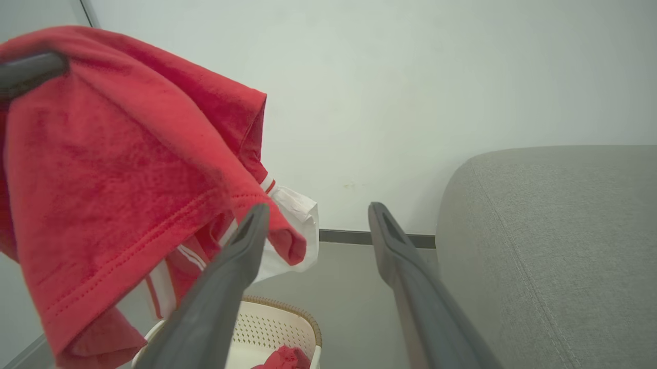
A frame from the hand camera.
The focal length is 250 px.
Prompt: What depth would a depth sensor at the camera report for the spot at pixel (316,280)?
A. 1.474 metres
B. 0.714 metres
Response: B.

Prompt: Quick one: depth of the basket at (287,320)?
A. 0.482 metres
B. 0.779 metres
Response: A.

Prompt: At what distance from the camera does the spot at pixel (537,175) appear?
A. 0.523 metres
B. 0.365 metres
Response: B.

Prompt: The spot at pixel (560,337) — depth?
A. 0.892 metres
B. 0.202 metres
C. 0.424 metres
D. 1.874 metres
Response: B.

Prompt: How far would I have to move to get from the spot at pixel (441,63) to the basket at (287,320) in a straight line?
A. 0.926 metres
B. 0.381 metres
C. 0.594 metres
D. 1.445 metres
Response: C.

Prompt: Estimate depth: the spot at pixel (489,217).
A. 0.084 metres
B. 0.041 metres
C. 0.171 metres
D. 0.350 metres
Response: D.

